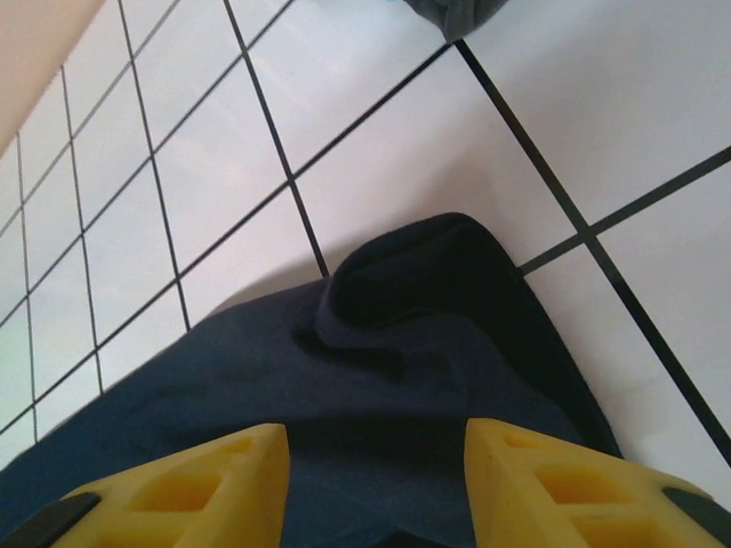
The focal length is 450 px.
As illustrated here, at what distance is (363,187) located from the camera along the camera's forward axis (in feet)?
0.661

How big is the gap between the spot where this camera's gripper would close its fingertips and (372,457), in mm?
88

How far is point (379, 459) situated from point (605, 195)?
12.3 centimetres

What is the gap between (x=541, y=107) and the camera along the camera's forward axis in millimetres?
161

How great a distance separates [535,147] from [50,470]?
1.120 feet

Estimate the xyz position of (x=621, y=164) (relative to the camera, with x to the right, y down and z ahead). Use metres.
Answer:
(0.083, -0.037, 0.144)

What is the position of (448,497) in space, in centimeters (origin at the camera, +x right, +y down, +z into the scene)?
(2.8, 7.5, 15.3)

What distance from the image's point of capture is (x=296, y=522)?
189mm

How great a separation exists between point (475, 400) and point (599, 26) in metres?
0.135

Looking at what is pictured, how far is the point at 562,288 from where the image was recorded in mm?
148

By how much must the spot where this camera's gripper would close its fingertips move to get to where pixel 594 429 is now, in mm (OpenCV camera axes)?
(67, 11, 42)

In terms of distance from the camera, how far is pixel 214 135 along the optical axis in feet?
0.889

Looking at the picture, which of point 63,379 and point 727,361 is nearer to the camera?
point 727,361

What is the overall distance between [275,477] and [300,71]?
212 millimetres

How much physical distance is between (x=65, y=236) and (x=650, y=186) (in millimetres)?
406

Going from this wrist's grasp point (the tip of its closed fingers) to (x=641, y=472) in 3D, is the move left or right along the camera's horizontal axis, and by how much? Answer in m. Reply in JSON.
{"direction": "right", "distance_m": 0.039}

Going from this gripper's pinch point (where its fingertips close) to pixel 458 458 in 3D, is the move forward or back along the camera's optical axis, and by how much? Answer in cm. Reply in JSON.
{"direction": "forward", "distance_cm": 6.3}

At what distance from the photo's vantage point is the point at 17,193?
1.457 feet

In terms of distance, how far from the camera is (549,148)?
158 millimetres

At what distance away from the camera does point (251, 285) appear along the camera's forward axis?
23.2 centimetres

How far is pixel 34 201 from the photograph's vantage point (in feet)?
1.367

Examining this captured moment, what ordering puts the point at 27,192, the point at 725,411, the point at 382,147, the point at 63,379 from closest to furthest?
1. the point at 725,411
2. the point at 382,147
3. the point at 63,379
4. the point at 27,192

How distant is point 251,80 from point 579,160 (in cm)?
19.0

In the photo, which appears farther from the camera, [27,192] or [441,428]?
[27,192]

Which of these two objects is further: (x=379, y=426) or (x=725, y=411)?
(x=379, y=426)

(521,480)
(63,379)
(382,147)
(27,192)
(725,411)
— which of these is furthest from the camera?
(27,192)

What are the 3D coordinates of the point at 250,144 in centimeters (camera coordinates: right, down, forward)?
(-6.4, -7.5, 25.1)
